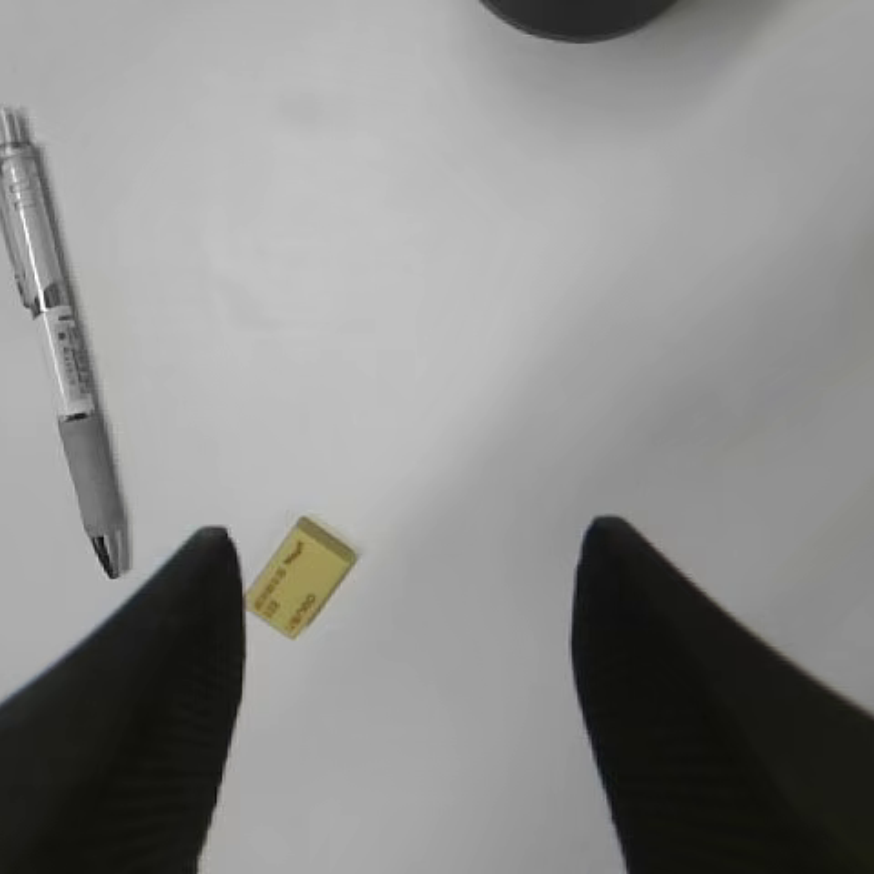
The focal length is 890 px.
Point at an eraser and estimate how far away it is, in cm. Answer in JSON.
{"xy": [312, 559], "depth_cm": 27.8}
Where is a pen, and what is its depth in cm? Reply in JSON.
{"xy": [17, 173], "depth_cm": 26.7}
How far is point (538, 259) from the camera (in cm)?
26.6
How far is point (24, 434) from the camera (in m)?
0.289
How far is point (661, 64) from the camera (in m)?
0.252
